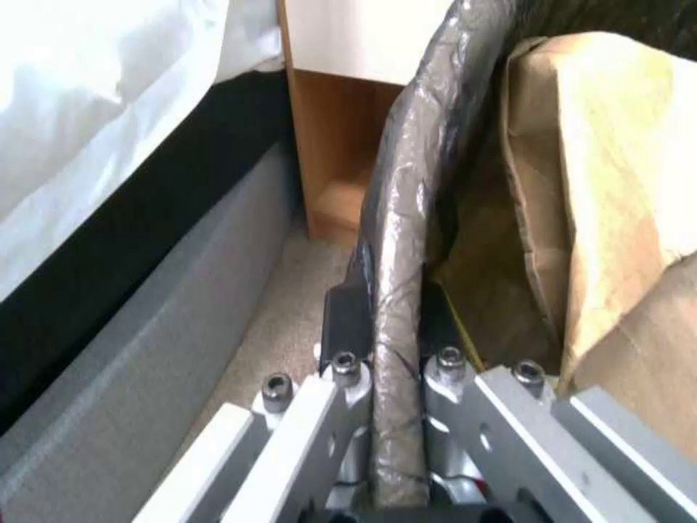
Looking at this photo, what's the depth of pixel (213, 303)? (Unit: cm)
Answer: 51.8 centimeters
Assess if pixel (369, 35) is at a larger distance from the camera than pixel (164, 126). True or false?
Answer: true
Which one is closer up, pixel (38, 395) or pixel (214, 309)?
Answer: pixel (38, 395)
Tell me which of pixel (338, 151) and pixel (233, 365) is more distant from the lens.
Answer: pixel (338, 151)
